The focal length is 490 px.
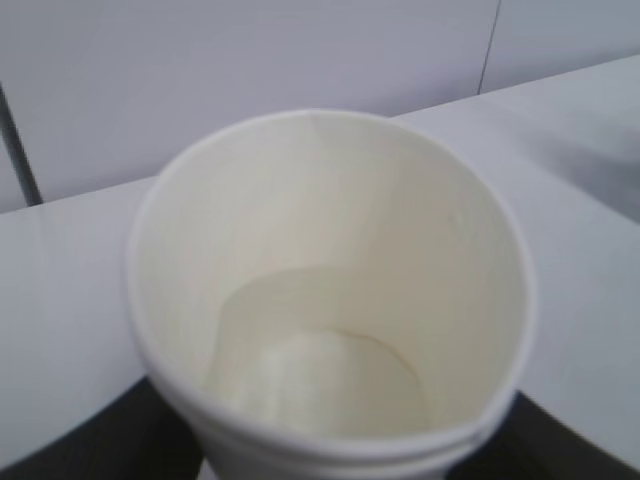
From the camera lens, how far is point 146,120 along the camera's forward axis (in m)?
0.31

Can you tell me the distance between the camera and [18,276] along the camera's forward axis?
0.24 m

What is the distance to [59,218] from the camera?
0.28 meters

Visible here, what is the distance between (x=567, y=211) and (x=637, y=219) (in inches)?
1.67

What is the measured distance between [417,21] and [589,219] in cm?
20.0

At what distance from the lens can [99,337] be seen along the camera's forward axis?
21.6 cm

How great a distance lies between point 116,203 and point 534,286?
0.785 feet

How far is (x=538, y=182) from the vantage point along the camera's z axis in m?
0.34

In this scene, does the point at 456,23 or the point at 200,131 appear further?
the point at 456,23

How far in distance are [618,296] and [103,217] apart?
28.1cm

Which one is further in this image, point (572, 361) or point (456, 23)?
point (456, 23)

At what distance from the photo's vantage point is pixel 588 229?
0.979 feet

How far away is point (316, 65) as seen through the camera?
0.36 m

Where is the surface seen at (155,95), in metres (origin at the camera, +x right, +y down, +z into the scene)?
(-0.101, -0.078, 0.302)

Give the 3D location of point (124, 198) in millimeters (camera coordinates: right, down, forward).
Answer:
(-119, -15, 300)

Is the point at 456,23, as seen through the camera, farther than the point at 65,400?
Yes

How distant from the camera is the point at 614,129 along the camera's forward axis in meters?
0.41

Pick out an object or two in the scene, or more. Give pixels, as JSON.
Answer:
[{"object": "paper cup", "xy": [330, 290]}]
